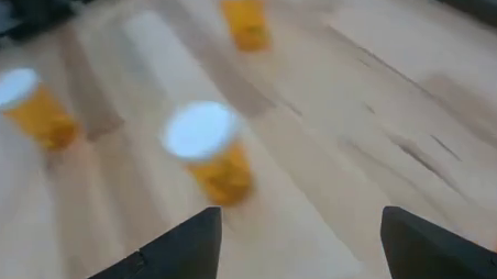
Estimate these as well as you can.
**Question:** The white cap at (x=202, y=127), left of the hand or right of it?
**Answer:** Left, judging by the image.

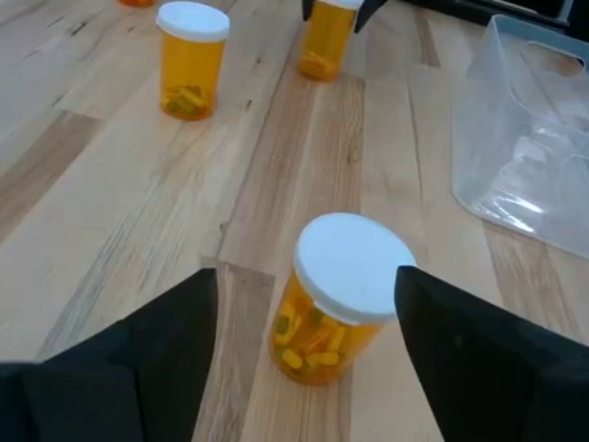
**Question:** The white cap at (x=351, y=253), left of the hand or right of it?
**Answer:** Right, judging by the image.

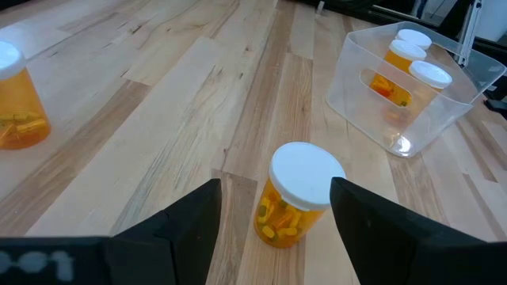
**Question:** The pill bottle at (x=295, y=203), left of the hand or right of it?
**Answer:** Right, judging by the image.

